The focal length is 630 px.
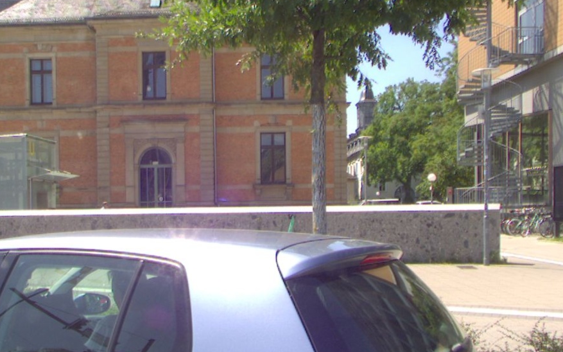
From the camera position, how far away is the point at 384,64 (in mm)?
5779

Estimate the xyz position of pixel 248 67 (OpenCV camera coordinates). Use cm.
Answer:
(-28, -83, 513)

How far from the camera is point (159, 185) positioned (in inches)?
1507

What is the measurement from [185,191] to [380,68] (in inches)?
1072

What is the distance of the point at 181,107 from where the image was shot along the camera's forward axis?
3246 centimetres

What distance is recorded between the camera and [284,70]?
5.11m

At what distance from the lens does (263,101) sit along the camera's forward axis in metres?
33.7

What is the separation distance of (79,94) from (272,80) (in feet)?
98.5

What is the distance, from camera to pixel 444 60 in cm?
535

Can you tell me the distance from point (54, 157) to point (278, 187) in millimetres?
12076

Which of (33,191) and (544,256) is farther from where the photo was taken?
(33,191)

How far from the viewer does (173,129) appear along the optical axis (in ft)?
106

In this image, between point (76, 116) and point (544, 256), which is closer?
point (544, 256)

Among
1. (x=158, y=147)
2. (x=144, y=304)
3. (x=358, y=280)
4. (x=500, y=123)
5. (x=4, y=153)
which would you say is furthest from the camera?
(x=158, y=147)

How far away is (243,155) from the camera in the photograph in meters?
33.4

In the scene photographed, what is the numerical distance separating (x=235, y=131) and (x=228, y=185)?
2.76m

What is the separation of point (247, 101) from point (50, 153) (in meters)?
11.5

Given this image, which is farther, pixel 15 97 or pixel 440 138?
pixel 440 138

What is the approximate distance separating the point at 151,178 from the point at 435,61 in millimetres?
34211

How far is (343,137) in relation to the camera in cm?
3391

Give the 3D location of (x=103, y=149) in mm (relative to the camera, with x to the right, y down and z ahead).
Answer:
(-9288, -1373, 32043)

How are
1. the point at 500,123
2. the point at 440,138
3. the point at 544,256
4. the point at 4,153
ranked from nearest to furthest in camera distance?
the point at 544,256 < the point at 4,153 < the point at 500,123 < the point at 440,138

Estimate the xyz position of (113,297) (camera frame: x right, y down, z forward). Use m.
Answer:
(-0.85, 0.58, 3.07)
